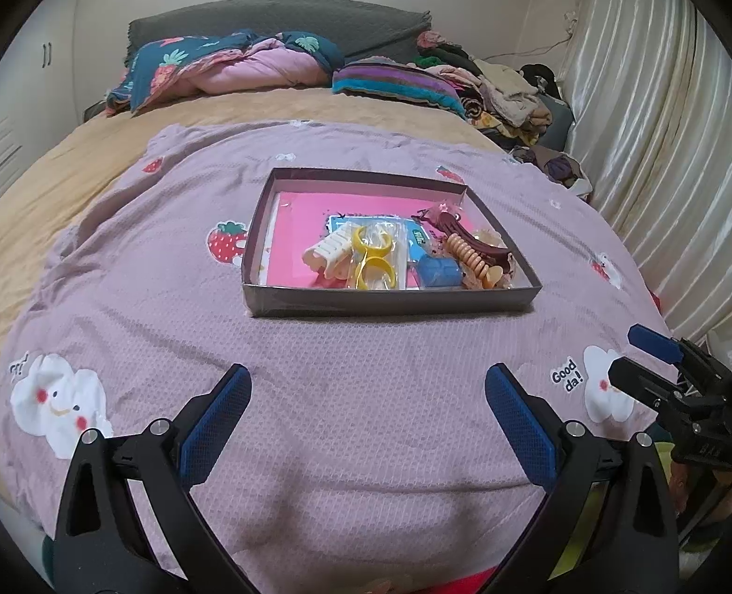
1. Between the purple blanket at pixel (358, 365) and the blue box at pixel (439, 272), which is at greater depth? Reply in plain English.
Comparing the blue box at pixel (439, 272) and the purple blanket at pixel (358, 365), the more distant object is the blue box.
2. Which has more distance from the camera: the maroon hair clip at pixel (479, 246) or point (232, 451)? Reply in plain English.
In terms of distance to the camera, between point (232, 451) and the maroon hair clip at pixel (479, 246) the larger belongs to the maroon hair clip at pixel (479, 246).
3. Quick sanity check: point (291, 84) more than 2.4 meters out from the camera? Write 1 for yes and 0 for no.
0
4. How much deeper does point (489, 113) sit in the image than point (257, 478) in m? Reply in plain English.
Subtracting the depth of point (257, 478) from that of point (489, 113) gives 1.232 meters.
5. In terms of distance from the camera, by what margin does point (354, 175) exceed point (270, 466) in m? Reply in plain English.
Behind point (270, 466), at a greater camera distance, sits point (354, 175), by 0.222 meters.
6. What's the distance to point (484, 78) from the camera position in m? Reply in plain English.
The distance from the camera to point (484, 78) comes out to 1.343 meters.
